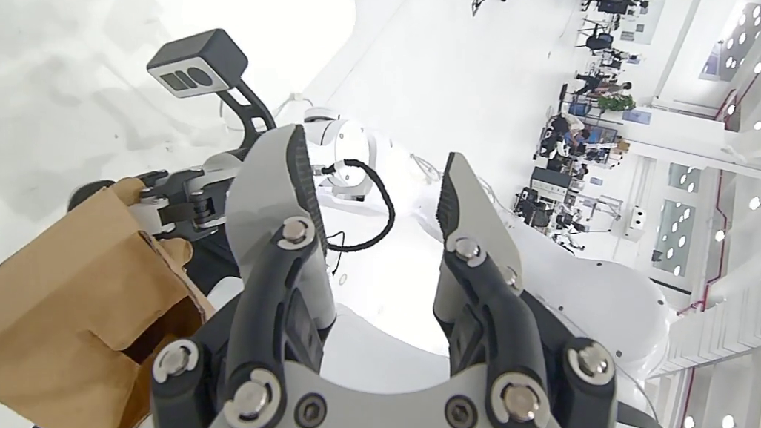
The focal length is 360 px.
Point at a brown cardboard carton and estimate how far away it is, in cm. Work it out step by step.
Location: (68, 326)
Edge pixels: (19, 413), (138, 227)
Span in pixels = sqrt((138 - 19)^2 + (413 - 227)^2) = 221 px
Real span ≈ 8.7 cm
Depth = focal length * real span / span in pixels = 360 * 8.7 / 221 = 14.2 cm
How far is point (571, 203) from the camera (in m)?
5.998
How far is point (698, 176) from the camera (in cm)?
603.7
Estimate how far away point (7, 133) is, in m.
0.274
